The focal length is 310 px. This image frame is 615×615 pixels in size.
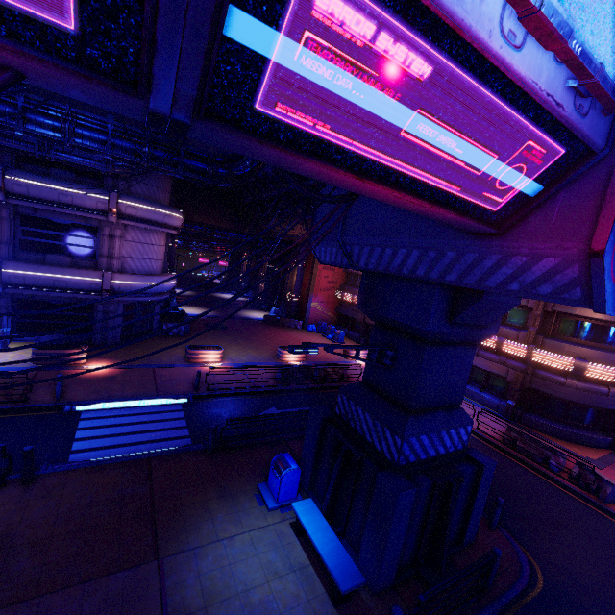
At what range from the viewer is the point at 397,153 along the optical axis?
3.33 m

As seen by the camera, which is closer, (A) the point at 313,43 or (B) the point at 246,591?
(A) the point at 313,43

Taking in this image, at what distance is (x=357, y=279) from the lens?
33.8 m

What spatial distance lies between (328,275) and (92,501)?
28321mm

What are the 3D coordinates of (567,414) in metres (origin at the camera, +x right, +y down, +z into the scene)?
(15.00, 6.18, 17.75)

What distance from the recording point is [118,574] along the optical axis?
6.73 metres

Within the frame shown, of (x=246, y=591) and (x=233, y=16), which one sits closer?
(x=233, y=16)

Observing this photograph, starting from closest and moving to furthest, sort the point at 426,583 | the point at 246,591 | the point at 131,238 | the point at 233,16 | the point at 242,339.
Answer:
1. the point at 233,16
2. the point at 246,591
3. the point at 426,583
4. the point at 131,238
5. the point at 242,339

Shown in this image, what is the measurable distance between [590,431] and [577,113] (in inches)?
827

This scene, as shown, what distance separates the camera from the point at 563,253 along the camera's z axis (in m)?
4.30

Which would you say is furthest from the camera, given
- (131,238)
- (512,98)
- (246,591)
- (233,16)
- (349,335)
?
(349,335)

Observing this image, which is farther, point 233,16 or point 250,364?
point 250,364

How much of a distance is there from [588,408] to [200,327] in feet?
91.0

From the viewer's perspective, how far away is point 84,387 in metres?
14.1

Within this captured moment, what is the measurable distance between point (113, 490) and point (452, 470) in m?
9.50

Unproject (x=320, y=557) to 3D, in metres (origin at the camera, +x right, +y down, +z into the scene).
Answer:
(0.30, 5.88, 7.23)

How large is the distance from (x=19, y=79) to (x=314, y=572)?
392 inches

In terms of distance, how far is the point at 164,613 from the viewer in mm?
6172

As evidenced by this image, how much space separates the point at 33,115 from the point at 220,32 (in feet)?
42.5

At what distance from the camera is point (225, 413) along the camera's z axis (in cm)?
1433

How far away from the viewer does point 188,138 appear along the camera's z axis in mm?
16500

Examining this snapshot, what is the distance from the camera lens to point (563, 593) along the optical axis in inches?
328

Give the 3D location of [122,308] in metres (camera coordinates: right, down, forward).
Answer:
(-12.10, 0.09, 20.11)
